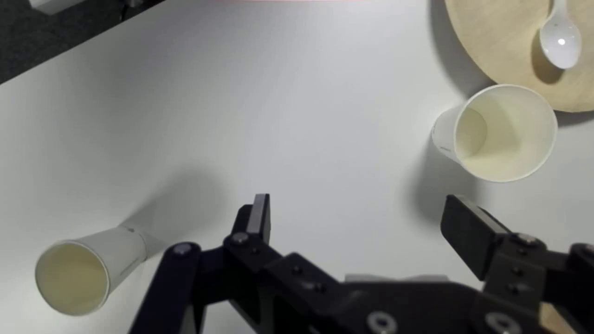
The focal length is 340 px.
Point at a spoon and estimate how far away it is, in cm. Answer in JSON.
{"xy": [561, 41], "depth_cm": 33.5}
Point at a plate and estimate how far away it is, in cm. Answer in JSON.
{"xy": [501, 41], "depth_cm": 34.0}
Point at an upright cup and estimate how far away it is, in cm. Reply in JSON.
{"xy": [506, 134], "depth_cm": 32.5}
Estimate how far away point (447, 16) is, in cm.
34.6
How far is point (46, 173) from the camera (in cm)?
40.1
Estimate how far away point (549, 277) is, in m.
0.095
